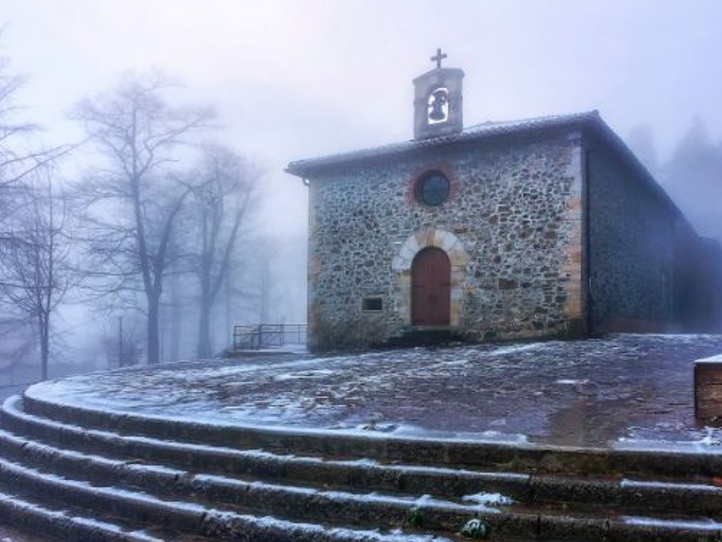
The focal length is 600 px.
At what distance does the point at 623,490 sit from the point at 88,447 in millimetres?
4390

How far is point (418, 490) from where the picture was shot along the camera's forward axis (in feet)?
12.5

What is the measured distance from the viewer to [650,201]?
1779 cm

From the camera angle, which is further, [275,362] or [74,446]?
[275,362]

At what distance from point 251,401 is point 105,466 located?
1.74 metres

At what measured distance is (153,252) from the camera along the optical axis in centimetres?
2253

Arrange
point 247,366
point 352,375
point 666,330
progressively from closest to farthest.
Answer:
point 352,375, point 247,366, point 666,330

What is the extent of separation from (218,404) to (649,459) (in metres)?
4.09

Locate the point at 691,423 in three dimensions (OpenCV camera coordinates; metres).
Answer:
(2.49, 1.15, 4.45)

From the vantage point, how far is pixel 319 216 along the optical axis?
1540 cm

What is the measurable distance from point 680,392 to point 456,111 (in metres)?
9.88

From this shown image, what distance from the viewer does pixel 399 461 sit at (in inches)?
161

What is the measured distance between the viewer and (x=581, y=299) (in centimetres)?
1217

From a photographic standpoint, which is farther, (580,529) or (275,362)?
(275,362)

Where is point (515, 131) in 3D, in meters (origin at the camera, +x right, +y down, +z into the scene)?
(3.28, -2.95, 12.72)

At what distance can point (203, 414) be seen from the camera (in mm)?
5413

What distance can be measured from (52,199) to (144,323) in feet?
47.7

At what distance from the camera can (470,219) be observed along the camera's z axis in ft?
44.0

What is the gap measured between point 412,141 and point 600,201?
447 cm

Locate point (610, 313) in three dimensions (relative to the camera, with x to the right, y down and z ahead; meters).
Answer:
(5.80, 0.99, 13.80)

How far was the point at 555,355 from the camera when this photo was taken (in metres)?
9.86

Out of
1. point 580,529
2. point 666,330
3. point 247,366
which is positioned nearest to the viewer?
point 580,529

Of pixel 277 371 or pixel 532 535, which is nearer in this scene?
pixel 532 535
